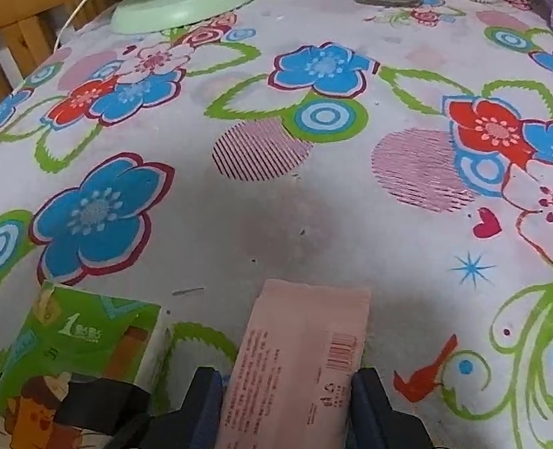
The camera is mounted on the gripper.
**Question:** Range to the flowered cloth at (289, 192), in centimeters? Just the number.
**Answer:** 19.5

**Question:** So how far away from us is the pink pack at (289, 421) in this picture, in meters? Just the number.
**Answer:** 0.107

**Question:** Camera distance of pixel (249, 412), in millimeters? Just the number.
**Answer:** 111

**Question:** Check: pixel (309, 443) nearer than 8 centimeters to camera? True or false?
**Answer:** false

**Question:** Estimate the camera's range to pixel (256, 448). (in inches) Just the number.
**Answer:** 4.1

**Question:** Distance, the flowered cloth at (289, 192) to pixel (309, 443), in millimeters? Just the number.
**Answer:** 119

